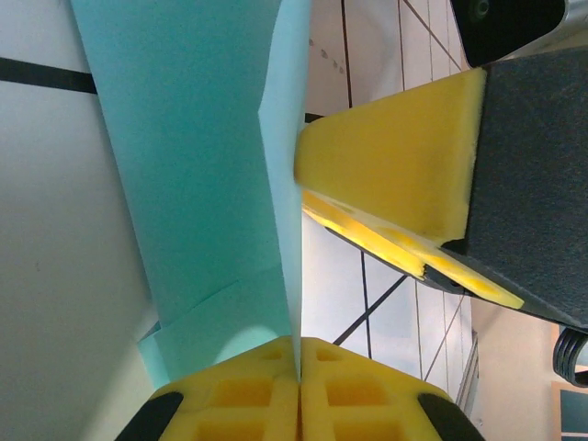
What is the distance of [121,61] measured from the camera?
0.079 meters

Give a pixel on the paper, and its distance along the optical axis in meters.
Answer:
(194,175), 0.094 meters

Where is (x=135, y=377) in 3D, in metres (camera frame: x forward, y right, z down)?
(0.082, -0.036, 0.035)

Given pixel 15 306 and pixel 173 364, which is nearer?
pixel 15 306

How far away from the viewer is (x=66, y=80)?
71mm

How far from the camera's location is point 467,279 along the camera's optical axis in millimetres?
84

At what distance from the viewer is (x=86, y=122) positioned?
0.242ft

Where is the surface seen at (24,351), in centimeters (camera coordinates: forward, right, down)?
(6.4, -4.8, 2.3)

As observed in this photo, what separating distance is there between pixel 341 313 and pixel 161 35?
0.437 ft

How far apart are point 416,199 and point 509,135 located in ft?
0.068

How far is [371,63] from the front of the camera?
0.685 feet

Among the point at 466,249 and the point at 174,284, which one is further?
the point at 174,284

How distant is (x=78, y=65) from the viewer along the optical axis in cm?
7.3

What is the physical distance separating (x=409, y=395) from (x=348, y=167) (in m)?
0.045

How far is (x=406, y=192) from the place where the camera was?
0.232 feet

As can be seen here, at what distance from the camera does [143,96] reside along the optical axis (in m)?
0.083

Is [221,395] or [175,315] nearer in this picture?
[221,395]

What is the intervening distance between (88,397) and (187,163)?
0.056 metres
